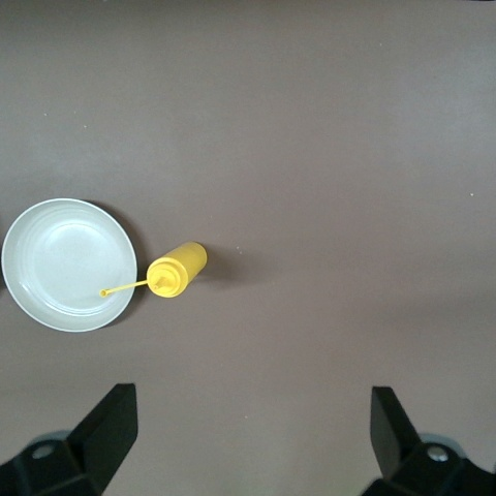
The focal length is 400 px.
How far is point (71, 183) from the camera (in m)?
0.585
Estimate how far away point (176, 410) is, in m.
0.640
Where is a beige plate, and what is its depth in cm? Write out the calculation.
Position in the image: (70, 266)
Opposite edges: (2, 265), (136, 265)
Apparent size = 136 − 2 = 134 px
Actual size ≈ 19.7 cm
Distance = focal length × actual size ÷ apparent size = 400 × 19.7 ÷ 134 = 58.8 cm
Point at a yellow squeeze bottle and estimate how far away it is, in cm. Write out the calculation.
Position in the image: (176, 270)
Opposite edges: (149, 265), (168, 297)
Apparent size = √((168 − 149)² + (297 − 265)²) = 37 px
Actual size ≈ 4.3 cm
Distance = focal length × actual size ÷ apparent size = 400 × 4.3 ÷ 37 = 46.5 cm
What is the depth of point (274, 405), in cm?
63.7
